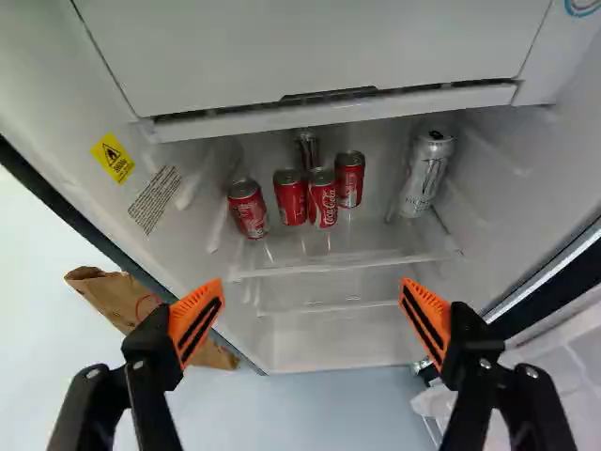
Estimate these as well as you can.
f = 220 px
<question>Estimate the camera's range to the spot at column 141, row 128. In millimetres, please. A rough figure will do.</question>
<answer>204</answer>
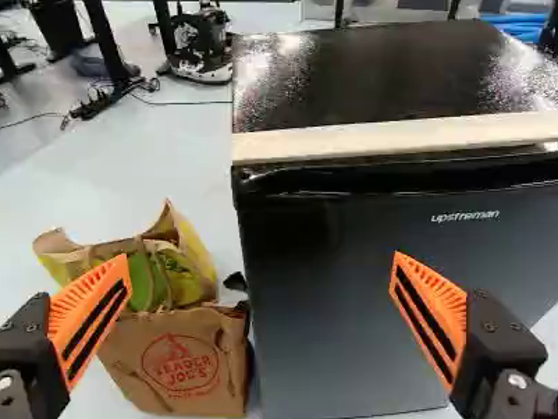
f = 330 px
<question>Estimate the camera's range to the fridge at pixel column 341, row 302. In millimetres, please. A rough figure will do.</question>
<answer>451</answer>
